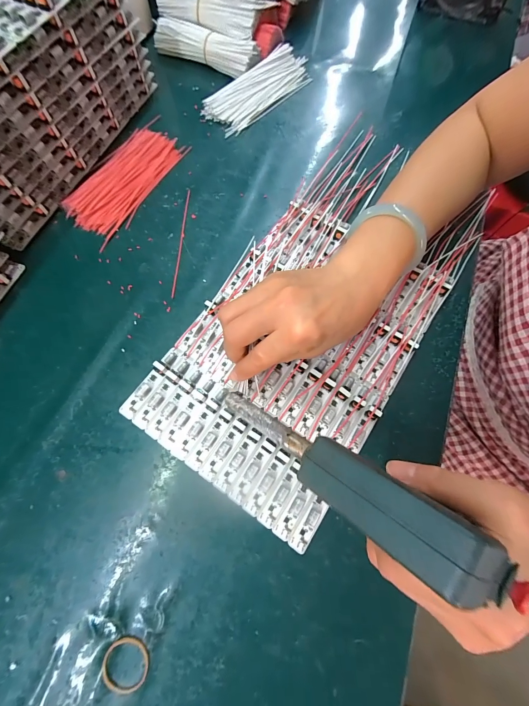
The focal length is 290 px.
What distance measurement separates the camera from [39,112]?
0.912 ft

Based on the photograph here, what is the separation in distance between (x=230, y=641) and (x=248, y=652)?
1.5 cm

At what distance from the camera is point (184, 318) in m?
0.29

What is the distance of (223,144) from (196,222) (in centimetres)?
12.6

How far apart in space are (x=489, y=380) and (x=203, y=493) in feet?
1.00

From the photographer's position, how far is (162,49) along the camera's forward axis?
1.338ft

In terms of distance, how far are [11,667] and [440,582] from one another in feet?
0.95

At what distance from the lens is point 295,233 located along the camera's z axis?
0.31m

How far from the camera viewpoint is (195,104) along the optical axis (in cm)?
38.4

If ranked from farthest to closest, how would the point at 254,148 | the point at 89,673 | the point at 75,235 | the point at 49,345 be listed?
the point at 254,148 > the point at 75,235 > the point at 49,345 > the point at 89,673

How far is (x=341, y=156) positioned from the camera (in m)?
0.35

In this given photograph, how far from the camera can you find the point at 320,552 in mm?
224

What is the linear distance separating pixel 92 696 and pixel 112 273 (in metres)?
0.34

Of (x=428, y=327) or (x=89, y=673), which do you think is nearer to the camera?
(x=89, y=673)

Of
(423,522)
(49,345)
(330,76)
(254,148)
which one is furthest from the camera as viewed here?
(330,76)

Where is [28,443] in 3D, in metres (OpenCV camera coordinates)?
(-0.201, 0.077, 0.245)

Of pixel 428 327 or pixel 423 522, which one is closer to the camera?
pixel 423 522

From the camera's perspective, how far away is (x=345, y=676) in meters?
0.20

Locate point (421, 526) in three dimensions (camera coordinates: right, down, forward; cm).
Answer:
(6.2, 6.9, 11.4)

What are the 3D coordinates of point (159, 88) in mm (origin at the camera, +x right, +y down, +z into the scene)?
(-145, -365, 397)

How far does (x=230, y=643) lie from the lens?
0.20 meters

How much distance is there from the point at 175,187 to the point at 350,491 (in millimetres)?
363

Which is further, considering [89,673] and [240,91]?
[240,91]
